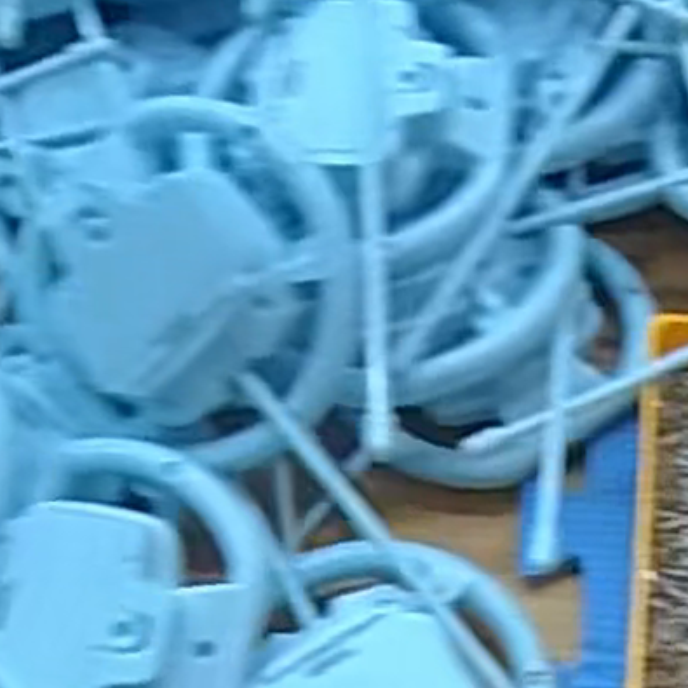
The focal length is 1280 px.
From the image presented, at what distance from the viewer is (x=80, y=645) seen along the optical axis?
13.21 inches

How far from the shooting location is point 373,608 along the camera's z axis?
0.355 metres

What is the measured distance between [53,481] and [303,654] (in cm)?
8.9

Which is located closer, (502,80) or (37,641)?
(37,641)

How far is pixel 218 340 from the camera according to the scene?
1.176 ft

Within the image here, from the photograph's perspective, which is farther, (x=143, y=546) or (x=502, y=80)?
(x=502, y=80)

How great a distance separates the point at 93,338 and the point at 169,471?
1.71 inches

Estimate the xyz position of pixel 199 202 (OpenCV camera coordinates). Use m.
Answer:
(-0.038, -0.038, 0.358)

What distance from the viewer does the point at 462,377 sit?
375 mm

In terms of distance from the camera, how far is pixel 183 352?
358mm

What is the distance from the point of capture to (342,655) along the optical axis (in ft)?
1.120

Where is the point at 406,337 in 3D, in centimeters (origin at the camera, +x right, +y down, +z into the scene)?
(1.8, -0.2, 36.6)

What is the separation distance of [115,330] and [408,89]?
0.348 ft

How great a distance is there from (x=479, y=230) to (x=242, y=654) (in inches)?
5.39

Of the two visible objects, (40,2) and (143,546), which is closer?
(143,546)

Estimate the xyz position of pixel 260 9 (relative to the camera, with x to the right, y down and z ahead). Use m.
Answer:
(-0.024, -0.099, 0.397)

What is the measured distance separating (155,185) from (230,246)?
26 millimetres

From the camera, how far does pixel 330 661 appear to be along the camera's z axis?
34.2cm

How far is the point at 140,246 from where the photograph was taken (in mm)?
360

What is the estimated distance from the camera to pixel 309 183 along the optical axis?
1.194 feet

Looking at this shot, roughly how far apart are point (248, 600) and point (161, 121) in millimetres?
138
